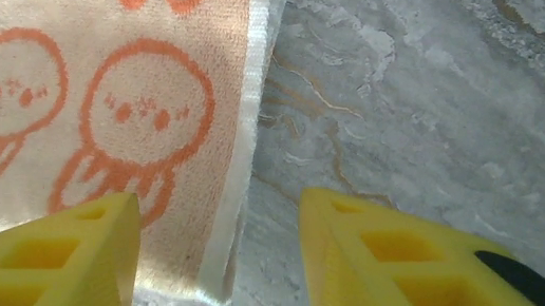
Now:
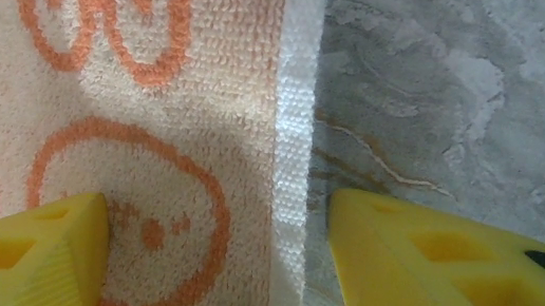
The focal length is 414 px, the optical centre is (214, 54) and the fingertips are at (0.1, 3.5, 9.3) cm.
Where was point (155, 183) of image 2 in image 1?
[171, 83]
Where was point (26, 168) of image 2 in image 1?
[90, 76]
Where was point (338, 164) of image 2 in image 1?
[291, 94]
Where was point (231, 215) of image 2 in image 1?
[215, 105]
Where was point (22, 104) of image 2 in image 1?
[98, 32]
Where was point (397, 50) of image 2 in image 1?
[332, 24]
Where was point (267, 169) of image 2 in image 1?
[241, 68]
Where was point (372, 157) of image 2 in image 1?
[312, 91]
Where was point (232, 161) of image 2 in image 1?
[221, 66]
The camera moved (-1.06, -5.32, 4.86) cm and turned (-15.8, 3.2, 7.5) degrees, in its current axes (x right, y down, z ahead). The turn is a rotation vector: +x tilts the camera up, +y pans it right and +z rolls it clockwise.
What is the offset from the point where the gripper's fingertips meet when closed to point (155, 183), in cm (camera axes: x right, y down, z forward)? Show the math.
Match in image 1: (171, 83)
Lens distortion: small
Corrected for the turn = (171, 83) rotated by (15.8, -3.2, -7.5) degrees = (143, -25)
Shift in y = -25 - 183 = -208 px
Pixels from centre = -25 - 54 = -79 px
Depth = (focal length · move down - pixels from centre · move ahead) / shift = (414 · (-5.32) - (-79) · 4.86) / (-208) = (-2202.48 - (-383.94)) / (-208) = -1818.54 / (-208) = 8.7 cm
Right of the camera = (x - centre x) · depth / focal length = (155 - 214) · 8.7 / 414 = -1.2 cm
Down from the camera = (y - centre y) · depth / focal length = (183 - 54) · 8.7 / 414 = 2.7 cm
Offset = (right, down, depth) - fingertips = (-1.2, 2.7, 8.7) - (0.1, 3.5, 9.3) = (-1.3, -0.8, -0.6) cm
Between the fingers? yes
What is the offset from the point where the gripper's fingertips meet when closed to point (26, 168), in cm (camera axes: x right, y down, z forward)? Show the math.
Match in image 1: (90, 76)
Lens distortion: small
Corrected for the turn = (90, 76) rotated by (15.8, -3.2, -7.5) degrees = (58, -22)
Shift in y = -22 - 168 = -190 px
Pixels from centre = -22 - 54 = -76 px
Depth = (focal length · move down - pixels from centre · move ahead) / shift = (414 · (-5.32) - (-76) · 4.86) / (-190) = (-2202.48 - (-369.36)) / (-190) = -1833.12 / (-190) = 9.6 cm
Right of the camera = (x - centre x) · depth / focal length = (26 - 214) · 9.6 / 414 = -4.4 cm
Down from the camera = (y - centre y) · depth / focal length = (168 - 54) · 9.6 / 414 = 2.6 cm
Offset = (right, down, depth) - fingertips = (-4.4, 2.6, 9.6) - (0.1, 3.5, 9.3) = (-4.5, -0.9, 0.3) cm
Between the fingers? maybe
